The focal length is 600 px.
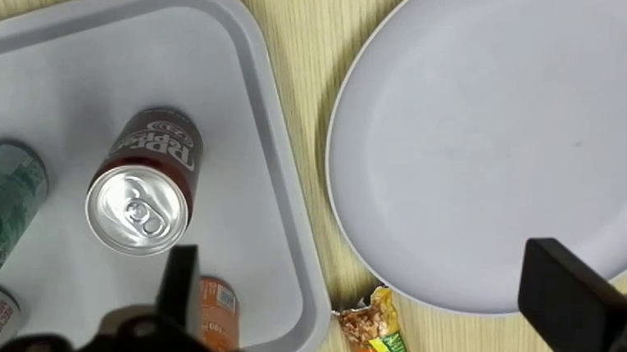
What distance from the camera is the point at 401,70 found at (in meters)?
0.404

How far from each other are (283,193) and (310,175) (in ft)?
0.083

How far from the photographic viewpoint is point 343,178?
0.422m

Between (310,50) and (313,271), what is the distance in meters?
0.158

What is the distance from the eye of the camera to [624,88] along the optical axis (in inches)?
16.72

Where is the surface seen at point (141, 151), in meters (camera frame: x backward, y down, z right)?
(-0.314, -0.013, -0.092)

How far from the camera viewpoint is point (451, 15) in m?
0.394

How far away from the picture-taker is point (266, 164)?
418mm

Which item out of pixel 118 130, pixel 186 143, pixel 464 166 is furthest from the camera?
pixel 464 166

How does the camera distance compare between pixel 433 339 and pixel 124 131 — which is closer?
pixel 124 131

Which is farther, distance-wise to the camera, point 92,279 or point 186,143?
point 92,279

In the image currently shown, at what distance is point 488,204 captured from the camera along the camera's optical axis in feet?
1.470

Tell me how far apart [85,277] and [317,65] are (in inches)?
9.15

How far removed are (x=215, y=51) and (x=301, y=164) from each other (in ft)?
0.324

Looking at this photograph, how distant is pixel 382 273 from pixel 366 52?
0.162 metres

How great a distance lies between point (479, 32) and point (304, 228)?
0.173 meters

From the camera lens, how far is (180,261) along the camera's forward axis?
0.472 ft

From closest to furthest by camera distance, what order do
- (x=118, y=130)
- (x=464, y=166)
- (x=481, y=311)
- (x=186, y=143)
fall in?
(x=186, y=143) < (x=118, y=130) < (x=464, y=166) < (x=481, y=311)

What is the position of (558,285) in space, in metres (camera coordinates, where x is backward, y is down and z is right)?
(-0.146, 0.026, 0.057)

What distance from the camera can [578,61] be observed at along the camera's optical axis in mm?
415

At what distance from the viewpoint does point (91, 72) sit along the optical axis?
38.0 centimetres

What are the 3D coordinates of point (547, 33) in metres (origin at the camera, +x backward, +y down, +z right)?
(-0.405, -0.091, 0.148)

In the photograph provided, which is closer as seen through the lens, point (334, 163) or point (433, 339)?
point (334, 163)
